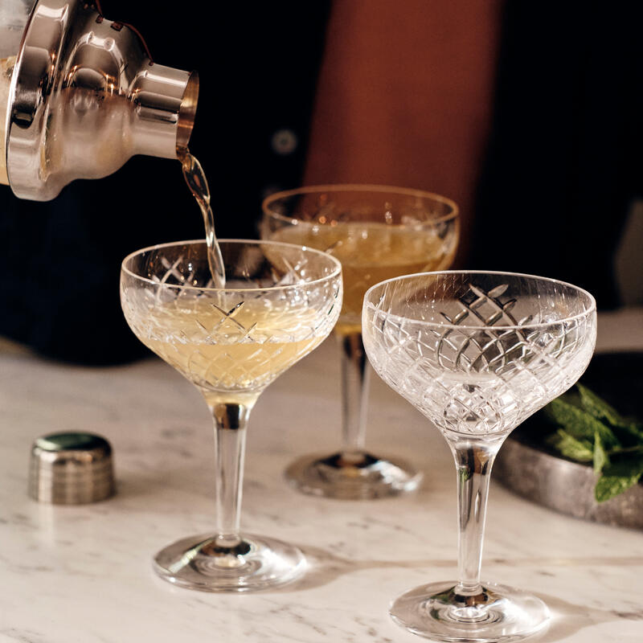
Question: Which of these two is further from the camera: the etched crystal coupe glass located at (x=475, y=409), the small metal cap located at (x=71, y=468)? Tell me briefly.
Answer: The farther one is the small metal cap.

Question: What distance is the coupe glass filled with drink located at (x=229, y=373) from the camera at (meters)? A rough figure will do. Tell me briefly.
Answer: Estimated at 0.73 m.

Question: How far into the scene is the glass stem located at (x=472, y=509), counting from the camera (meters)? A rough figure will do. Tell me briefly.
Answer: Close to 0.71 m.

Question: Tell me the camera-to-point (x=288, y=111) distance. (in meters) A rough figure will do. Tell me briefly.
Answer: The depth is 1.08 m.

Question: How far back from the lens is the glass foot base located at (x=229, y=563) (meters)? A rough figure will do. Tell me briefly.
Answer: 0.76 m or so.

